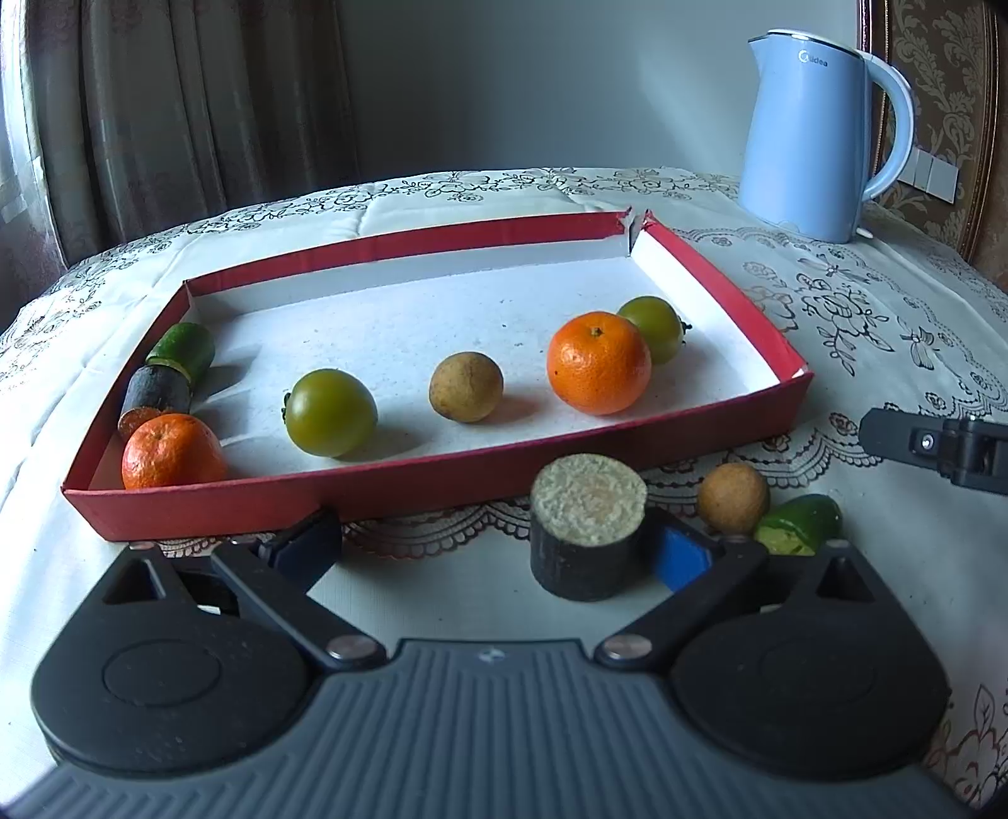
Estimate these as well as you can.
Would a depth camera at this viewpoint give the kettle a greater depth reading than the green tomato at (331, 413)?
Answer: Yes.
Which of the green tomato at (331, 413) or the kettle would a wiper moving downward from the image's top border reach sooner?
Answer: The kettle.
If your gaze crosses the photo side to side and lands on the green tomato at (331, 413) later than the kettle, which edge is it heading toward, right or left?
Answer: Left.
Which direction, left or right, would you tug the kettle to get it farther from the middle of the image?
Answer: Right.
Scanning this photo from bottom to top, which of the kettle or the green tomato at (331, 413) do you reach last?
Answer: The kettle.
